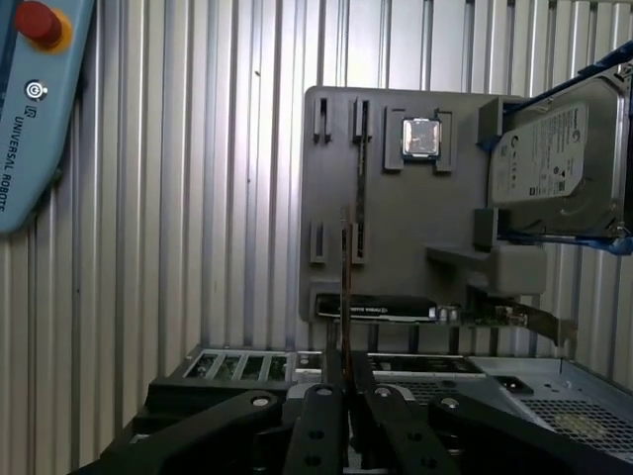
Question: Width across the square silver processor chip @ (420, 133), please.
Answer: About 34 mm

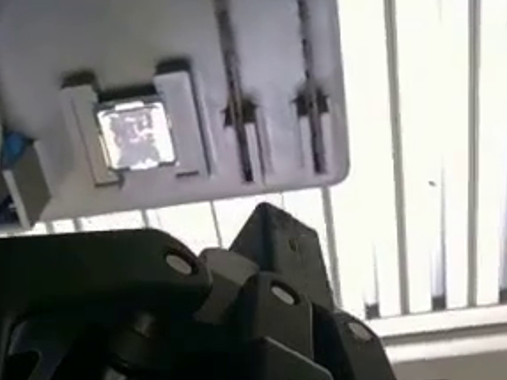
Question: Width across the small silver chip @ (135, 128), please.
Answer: About 35 mm

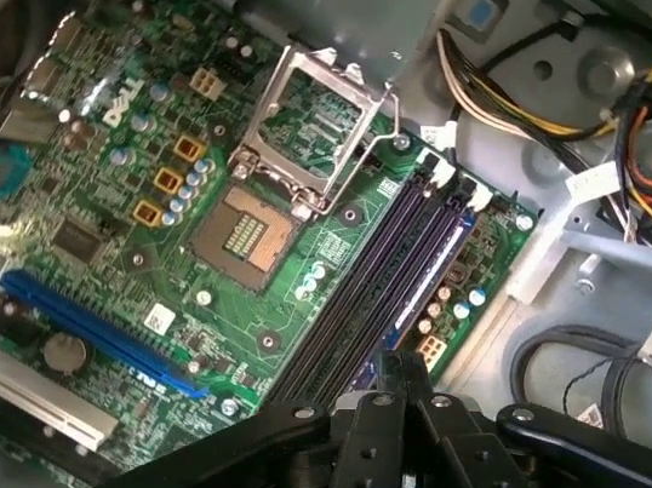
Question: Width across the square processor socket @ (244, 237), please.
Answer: About 41 mm

